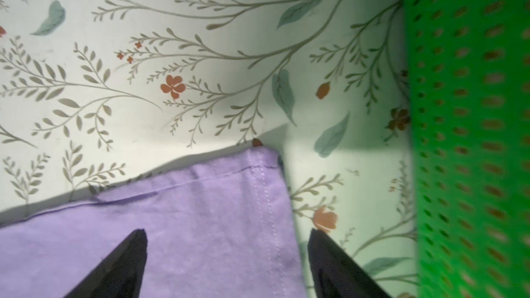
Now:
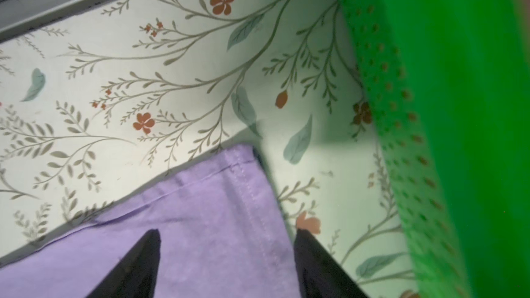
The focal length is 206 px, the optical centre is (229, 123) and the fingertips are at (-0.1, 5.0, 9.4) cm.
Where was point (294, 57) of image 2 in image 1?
[344, 50]
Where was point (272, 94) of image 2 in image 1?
[314, 83]
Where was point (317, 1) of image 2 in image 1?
out of view
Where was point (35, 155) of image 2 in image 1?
[39, 98]
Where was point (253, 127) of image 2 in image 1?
[289, 113]
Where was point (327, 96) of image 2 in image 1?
[368, 96]
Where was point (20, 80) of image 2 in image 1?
[33, 10]
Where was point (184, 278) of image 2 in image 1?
[182, 271]
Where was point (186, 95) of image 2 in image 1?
[224, 66]
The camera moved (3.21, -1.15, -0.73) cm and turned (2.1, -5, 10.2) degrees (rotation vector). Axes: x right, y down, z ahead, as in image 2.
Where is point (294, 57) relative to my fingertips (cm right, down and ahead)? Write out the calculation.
In image 1: (344, 50)
Lens distortion: small
With the camera's turn undone = (344, 50) rotated by (-2.1, 5, -10.2) degrees = (352, 33)
Disparity in x = 352 - 294 = 58 px
Pixels from centre = 352 - 229 = 123 px
Depth = (focal length * move right - pixels from centre * move ahead) / disparity = (206 * 3.21 - 123 * (-0.73)) / 58 = (661.26 - (-89.79)) / 58 = 751.05 / 58 = 12.9 cm
Right of the camera ≈ 4.1 cm
Down from the camera ≈ -3.9 cm
From the fingertips = (right, down, depth) - fingertips = (4.1, -3.9, 12.9) - (-0.1, 5.0, 9.4) = (4.2, -8.9, 3.5) cm
Between the fingers? no
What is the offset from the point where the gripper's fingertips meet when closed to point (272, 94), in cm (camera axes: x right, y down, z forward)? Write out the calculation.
In image 1: (314, 83)
Lens distortion: small
With the camera's turn undone = (314, 83) rotated by (-2.1, 5, -10.2) degrees = (327, 73)
Disparity in x = 327 - 272 = 55 px
Pixels from centre = 327 - 229 = 98 px
Depth = (focal length * move right - pixels from centre * move ahead) / disparity = (206 * 3.21 - 98 * (-0.73)) / 55 = (661.26 - (-71.54)) / 55 = 732.8 / 55 = 13.3 cm
Right of the camera ≈ 2.8 cm
Down from the camera ≈ -1.7 cm
From the fingertips = (right, down, depth) - fingertips = (2.8, -1.7, 13.3) - (-0.1, 5.0, 9.4) = (2.9, -6.7, 3.9) cm
Between the fingers? no
